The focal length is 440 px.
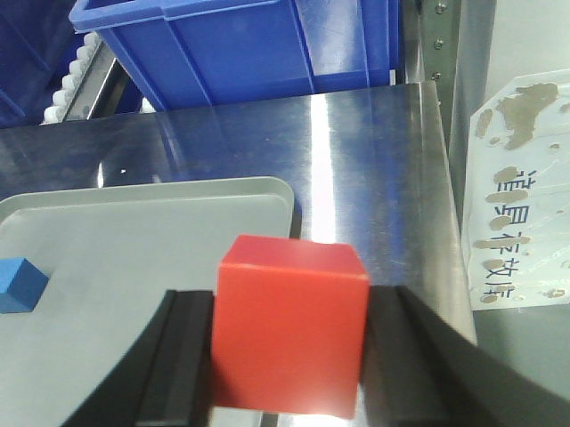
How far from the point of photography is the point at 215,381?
10.0cm

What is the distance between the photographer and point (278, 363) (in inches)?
3.92

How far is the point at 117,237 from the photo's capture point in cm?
42.7

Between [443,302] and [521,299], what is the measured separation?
0.928 metres

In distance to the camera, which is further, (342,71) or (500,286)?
(500,286)

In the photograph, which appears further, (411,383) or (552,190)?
(552,190)

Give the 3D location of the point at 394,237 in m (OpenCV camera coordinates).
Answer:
(0.088, 0.031, 0.356)

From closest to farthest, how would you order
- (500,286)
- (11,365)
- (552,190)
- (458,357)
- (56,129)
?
1. (458,357)
2. (11,365)
3. (56,129)
4. (552,190)
5. (500,286)

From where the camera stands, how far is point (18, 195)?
0.490 meters

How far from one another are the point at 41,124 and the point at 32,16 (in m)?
0.202

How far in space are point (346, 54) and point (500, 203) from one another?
55.0cm

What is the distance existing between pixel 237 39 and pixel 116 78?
0.279 meters

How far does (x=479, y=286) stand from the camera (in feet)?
3.485

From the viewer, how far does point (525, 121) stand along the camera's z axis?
0.740 metres

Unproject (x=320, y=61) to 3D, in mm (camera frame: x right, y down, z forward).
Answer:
(40, -156, 502)

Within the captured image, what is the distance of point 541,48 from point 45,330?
741 millimetres

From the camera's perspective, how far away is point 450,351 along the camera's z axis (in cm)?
8.5

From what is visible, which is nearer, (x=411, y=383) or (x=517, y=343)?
(x=411, y=383)

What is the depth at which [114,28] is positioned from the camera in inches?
19.06

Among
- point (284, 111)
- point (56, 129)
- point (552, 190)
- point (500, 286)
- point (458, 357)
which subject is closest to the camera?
point (458, 357)

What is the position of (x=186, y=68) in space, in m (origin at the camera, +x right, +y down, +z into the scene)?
(-0.117, -0.155, 0.528)

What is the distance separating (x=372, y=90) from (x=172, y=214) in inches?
10.03

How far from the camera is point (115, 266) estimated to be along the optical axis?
0.402m
